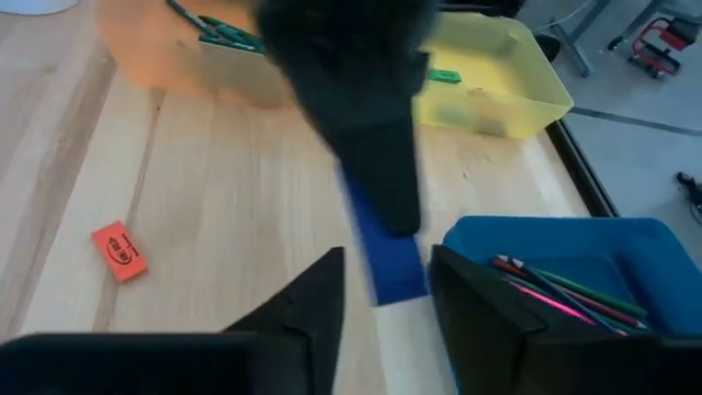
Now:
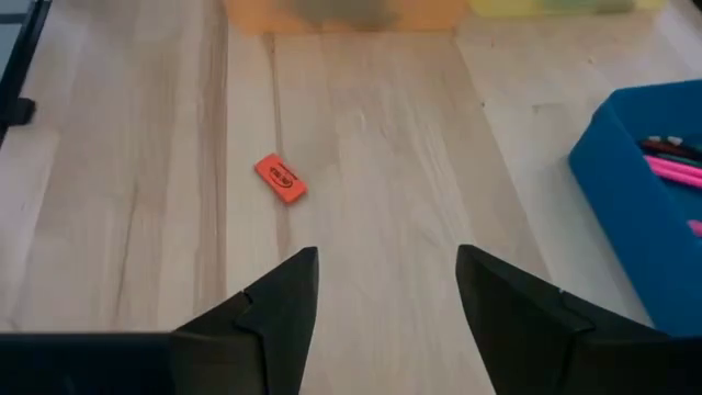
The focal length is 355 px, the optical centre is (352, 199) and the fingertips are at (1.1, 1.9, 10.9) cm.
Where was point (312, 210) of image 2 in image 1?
[147, 292]
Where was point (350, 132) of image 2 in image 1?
[218, 208]
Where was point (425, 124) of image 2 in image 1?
[297, 210]
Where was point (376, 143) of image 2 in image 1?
[242, 223]
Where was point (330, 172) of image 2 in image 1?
[182, 251]
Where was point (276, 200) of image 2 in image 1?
[108, 276]
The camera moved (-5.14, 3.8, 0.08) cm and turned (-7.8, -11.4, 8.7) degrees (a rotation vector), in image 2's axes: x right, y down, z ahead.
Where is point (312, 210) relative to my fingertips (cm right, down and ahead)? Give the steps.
Same point in image 1: (147, 292)
Lens distortion: small
Without the rotation = (147, 292) rotated by (7.8, 11.4, -8.7) degrees = (247, 258)
Shift in x = 247 - 312 = -65 px
Pixels from centre = 247 - 352 = -105 px
Depth = (focal length · move right - pixels from centre · move ahead) / shift = (355 · (-5.14) - (-105) · 0.08) / (-65) = (-1824.7 - (-8.4)) / (-65) = -1816.3 / (-65) = 27.9 cm
Right of the camera = (x - centre x) · depth / focal length = (312 - 352) · 27.9 / 355 = -3.1 cm
Down from the camera = (y - centre y) · depth / focal length = (210 - 199) · 27.9 / 355 = 0.9 cm
Offset = (right, down, depth) - fingertips = (-3.1, 0.9, 27.9) - (1.1, 1.9, 10.9) = (-4.2, -1.0, 17.0) cm
Is that point where the fingertips would close? no
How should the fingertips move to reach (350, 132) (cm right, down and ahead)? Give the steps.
Same point in image 1: (218, 208)
Lens distortion: small
Without the rotation = (218, 208) rotated by (7.8, 11.4, -8.7) degrees = (293, 174)
Shift in x = 293 - 350 = -57 px
Pixels from centre = 293 - 352 = -59 px
Depth = (focal length · move right - pixels from centre · move ahead) / shift = (355 · (-5.14) - (-59) · 0.08) / (-57) = (-1824.7 - (-4.72)) / (-57) = -1819.98 / (-57) = 31.9 cm
Right of the camera = (x - centre x) · depth / focal length = (350 - 352) · 31.9 / 355 = -0.2 cm
Down from the camera = (y - centre y) · depth / focal length = (132 - 199) · 31.9 / 355 = -6.0 cm
Offset = (right, down, depth) - fingertips = (-0.2, -6.0, 31.9) - (1.1, 1.9, 10.9) = (-1.3, -7.9, 21.0) cm
Is that point where the fingertips would close? no
